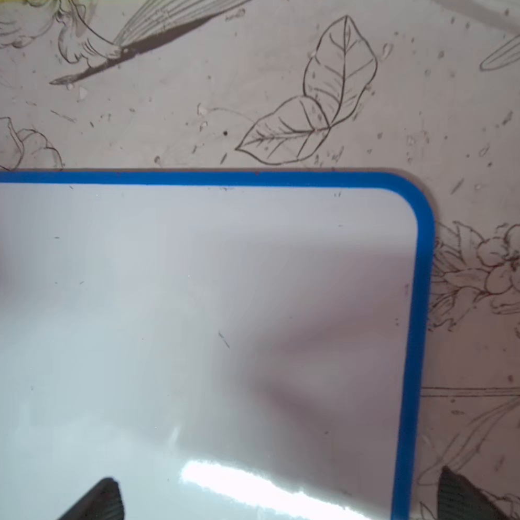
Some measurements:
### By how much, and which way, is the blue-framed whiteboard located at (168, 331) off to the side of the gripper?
From here, 2.0 inches left.

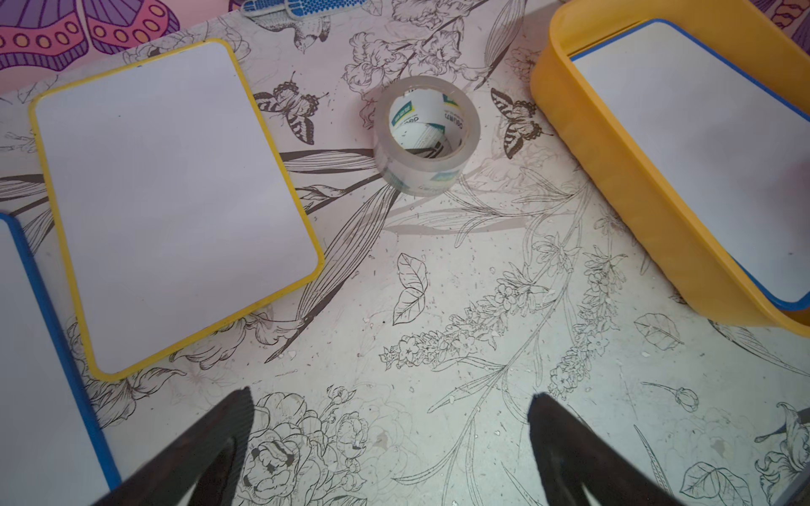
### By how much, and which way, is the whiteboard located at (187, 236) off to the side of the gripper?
From here, 7.8 inches left.

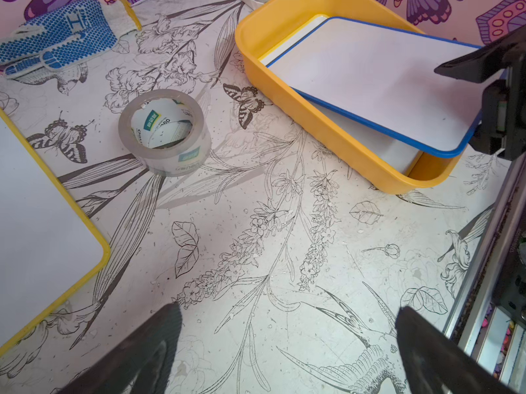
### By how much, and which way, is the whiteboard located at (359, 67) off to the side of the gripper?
From here, 4.2 inches right.

